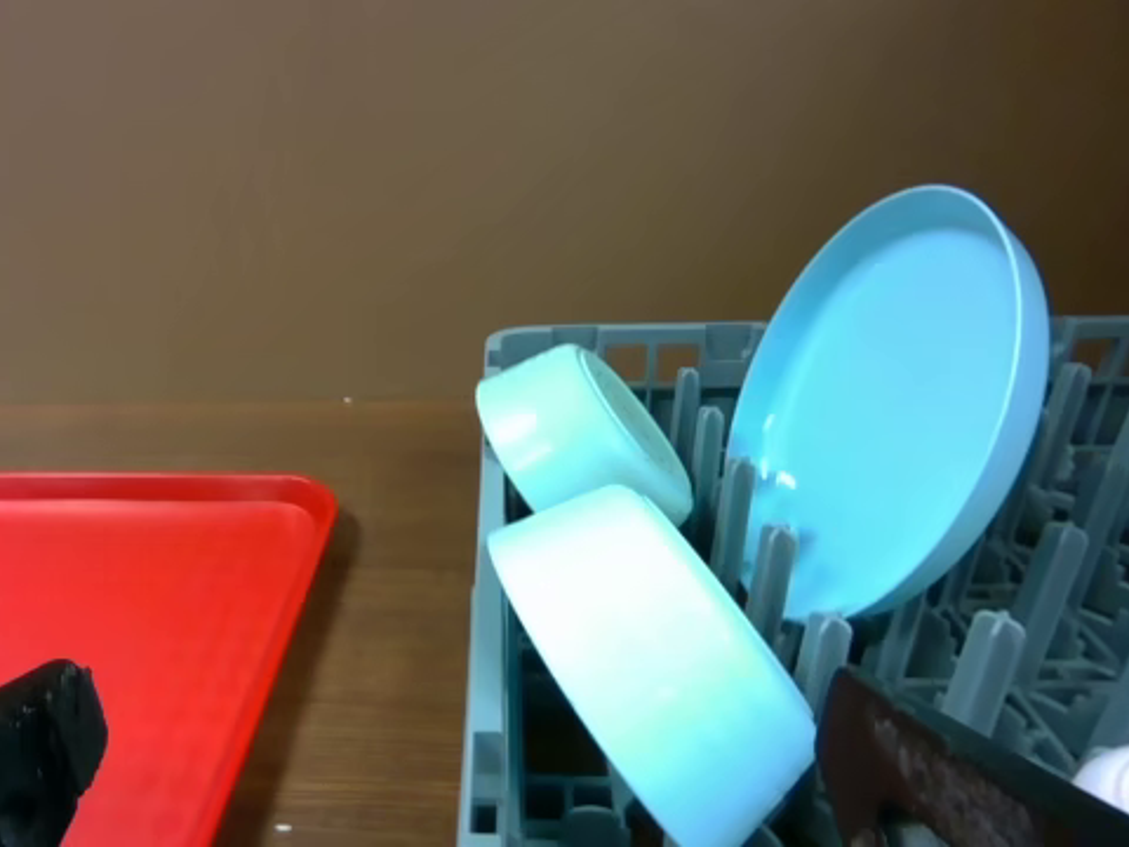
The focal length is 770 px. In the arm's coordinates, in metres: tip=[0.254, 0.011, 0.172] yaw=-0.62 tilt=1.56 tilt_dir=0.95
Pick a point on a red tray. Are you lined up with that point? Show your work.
Red tray: at (135, 575)
Spot straight below the gripper: below the image
Error right in the image: about -0.188 m
Error up in the image: about 0.276 m
Image right, in the arm's axes = (cos(yaw), sin(yaw)) = (cos(-0.62), sin(-0.62)) = (0.814, -0.581)
Image up, in the arm's axes = (-sin(yaw), cos(yaw)) = (0.581, 0.814)
Move = error right * image right + error up * image up = -0.188 * (0.814, -0.581) + 0.276 * (0.581, 0.814) = (0.007, 0.334) m
Goal = tip + move = (0.254, 0.011) + (0.007, 0.334) = (0.261, 0.345) m
Length of the move = sqrt(0.007^2 + 0.334^2) = 0.334 m
Lined up (within 0.02 m)? 0.334 >= 0.02, so no
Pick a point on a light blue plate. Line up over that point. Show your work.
Light blue plate: at (887, 412)
Spot straight below the gripper: below the image
Error right in the image: about 0.185 m
Error up in the image: about 0.230 m
Image right, in the arm's axes = (cos(yaw), sin(yaw)) = (cos(-0.62), sin(-0.62)) = (0.814, -0.581)
Image up, in the arm's axes = (-sin(yaw), cos(yaw)) = (0.581, 0.814)
Move = error right * image right + error up * image up = 0.185 * (0.814, -0.581) + 0.230 * (0.581, 0.814) = (0.284, 0.080) m
Goal = tip + move = (0.254, 0.011) + (0.284, 0.080) = (0.538, 0.091) m
Length of the move = sqrt(0.284^2 + 0.080^2) = 0.295 m
Already lined up (within 0.02 m)? 0.295 >= 0.02, so no
